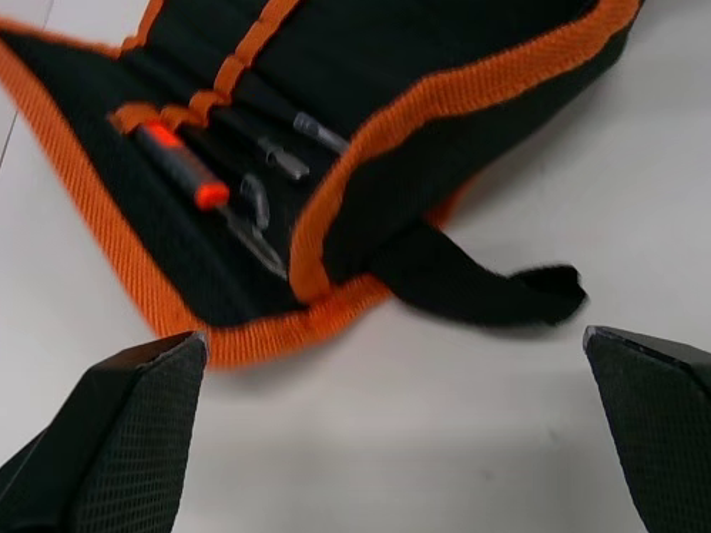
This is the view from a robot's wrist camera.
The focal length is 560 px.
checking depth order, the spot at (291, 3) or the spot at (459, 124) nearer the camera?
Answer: spot at (459, 124)
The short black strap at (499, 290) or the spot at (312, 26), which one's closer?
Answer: short black strap at (499, 290)
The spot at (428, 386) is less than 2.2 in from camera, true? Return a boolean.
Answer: false
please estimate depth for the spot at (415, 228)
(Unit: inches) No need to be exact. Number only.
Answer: 6
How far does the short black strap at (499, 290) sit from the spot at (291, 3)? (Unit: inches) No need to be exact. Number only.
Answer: 5
